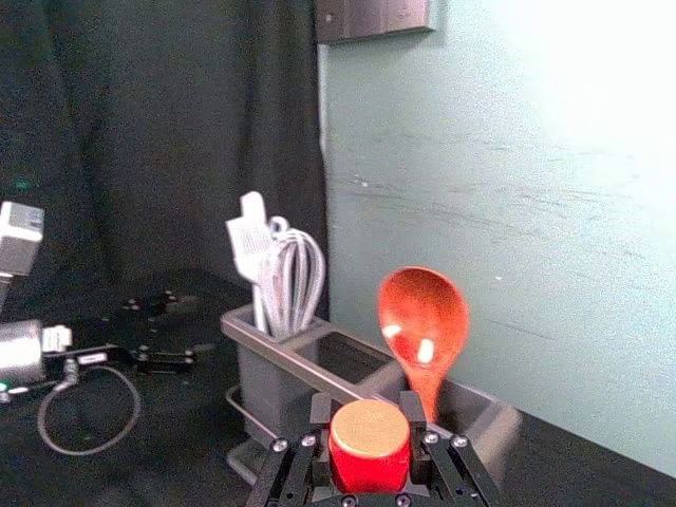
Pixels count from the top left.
**Question:** Judging from the image, how far is the spot at pixel column 518, row 486 from the red cap at pixel column 370, row 445? In centimeters, please.
**Answer:** 35.3 centimeters

**Question:** depth of the red cap at pixel column 370, row 445
In centimeters, please.
**Answer:** 12.1 centimeters

**Question:** I'm trying to figure out if the spot at pixel column 518, row 486 or the spot at pixel column 401, row 196 is closer to the camera. Which?
**Answer:** The spot at pixel column 518, row 486

**Question:** the depth at the spot at pixel column 287, row 301? In centimeters, please.
**Answer:** 34.0 centimeters

**Question:** In this photo, does the spot at pixel column 440, row 193 lie less than 200 centimeters from the point the shot was taken from?
**Answer:** Yes

**Question:** In this picture, how far from the camera is the spot at pixel column 459, row 58? In centimeters, please.
**Answer:** 72.5 centimeters

